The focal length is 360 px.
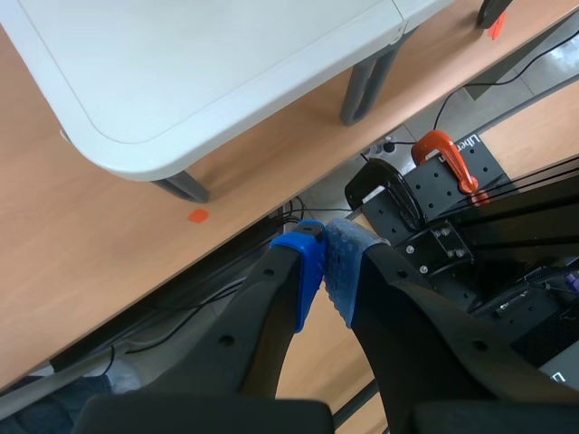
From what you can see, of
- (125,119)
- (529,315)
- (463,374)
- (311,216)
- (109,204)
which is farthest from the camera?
(311,216)

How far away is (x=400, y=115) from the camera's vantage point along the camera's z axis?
504mm

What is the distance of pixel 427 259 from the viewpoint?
44.5 cm

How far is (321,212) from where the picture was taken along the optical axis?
45.38 inches

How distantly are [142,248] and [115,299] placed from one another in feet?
0.257

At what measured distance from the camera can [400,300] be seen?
8.3cm

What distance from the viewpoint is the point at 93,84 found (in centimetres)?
27.3

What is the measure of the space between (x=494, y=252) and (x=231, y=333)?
1.232 feet

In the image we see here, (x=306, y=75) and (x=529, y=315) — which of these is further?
(x=529, y=315)

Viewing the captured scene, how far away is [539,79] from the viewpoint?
1.239m

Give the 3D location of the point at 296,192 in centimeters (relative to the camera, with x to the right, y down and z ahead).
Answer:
(0.5, -4.4, 49.4)

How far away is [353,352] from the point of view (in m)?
0.482

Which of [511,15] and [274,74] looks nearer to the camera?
[274,74]

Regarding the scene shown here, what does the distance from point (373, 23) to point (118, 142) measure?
0.220 meters

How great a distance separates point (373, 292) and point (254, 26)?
26.1cm

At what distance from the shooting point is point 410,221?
18.01 inches

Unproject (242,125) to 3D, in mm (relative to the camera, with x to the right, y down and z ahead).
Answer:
(-40, -80, 286)
